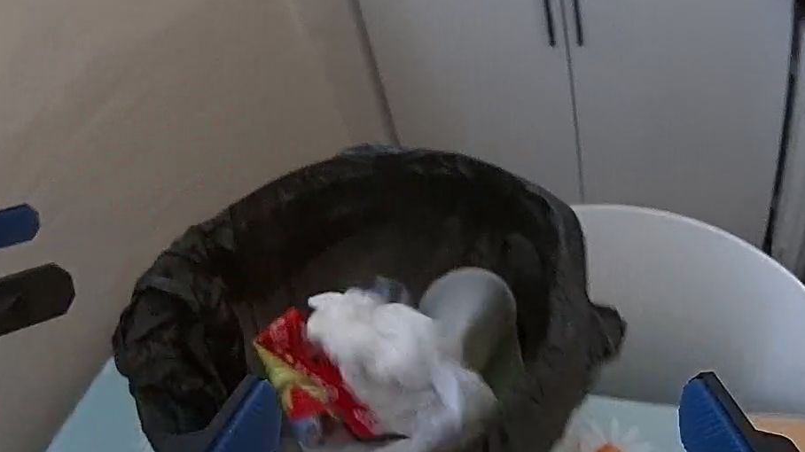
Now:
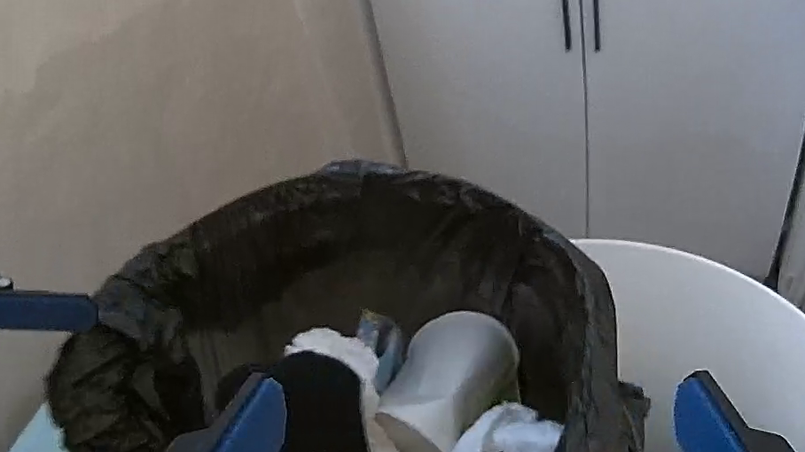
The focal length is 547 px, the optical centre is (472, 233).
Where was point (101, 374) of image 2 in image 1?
[159, 331]
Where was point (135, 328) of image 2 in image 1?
[187, 292]
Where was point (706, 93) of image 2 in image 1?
[686, 77]
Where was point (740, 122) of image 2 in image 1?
[721, 103]
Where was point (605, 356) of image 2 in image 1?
[575, 274]
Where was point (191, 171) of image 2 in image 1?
[207, 177]
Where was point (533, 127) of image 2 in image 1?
[524, 121]
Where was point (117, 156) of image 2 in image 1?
[139, 166]
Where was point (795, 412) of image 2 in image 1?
[770, 347]
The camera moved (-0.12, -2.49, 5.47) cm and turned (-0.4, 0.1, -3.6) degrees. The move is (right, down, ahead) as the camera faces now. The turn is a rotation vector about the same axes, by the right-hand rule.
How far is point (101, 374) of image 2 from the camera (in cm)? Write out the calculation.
Same point in image 1: (159, 331)
Lens distortion: too large to triangulate
Depth ≈ 20.3 cm
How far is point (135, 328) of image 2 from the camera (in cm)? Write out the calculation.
Same point in image 1: (187, 292)
Lens distortion: too large to triangulate
Depth ≈ 22.9 cm
